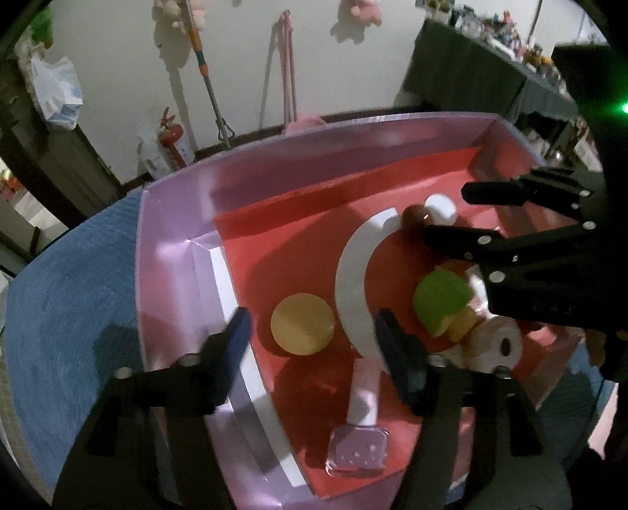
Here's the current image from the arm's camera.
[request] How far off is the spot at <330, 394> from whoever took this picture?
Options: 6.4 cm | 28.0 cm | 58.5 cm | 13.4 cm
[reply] 13.4 cm
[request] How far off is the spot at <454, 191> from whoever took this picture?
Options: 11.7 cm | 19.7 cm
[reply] 19.7 cm
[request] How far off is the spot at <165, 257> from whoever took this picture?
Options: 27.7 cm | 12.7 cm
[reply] 12.7 cm
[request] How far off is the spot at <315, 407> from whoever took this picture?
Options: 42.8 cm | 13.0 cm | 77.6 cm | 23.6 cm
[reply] 13.0 cm
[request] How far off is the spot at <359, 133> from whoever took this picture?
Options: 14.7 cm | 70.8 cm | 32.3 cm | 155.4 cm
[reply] 14.7 cm
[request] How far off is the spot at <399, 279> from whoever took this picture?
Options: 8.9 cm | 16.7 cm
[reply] 16.7 cm
